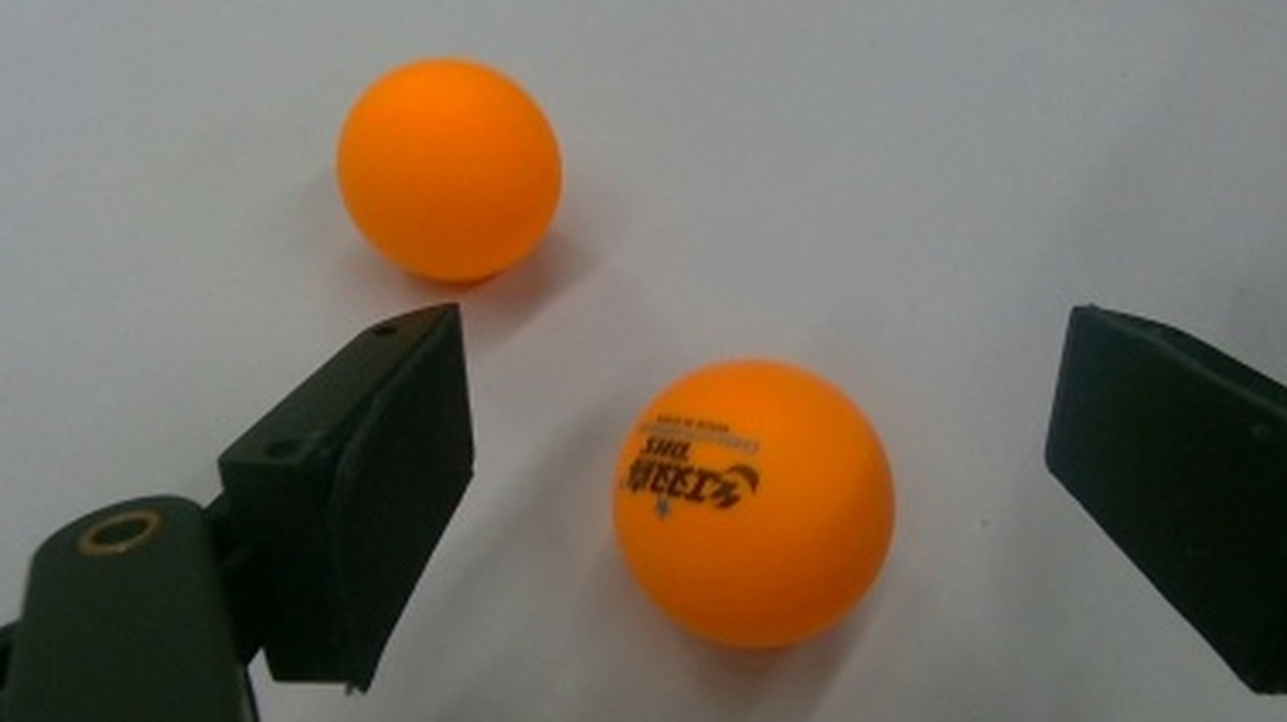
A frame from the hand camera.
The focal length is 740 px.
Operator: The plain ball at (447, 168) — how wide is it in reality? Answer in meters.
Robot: 0.039 m.
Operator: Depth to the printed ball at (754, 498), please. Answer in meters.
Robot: 0.089 m.
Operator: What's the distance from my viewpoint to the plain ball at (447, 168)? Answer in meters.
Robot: 0.124 m.
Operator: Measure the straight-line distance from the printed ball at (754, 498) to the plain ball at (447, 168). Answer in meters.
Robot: 0.077 m.
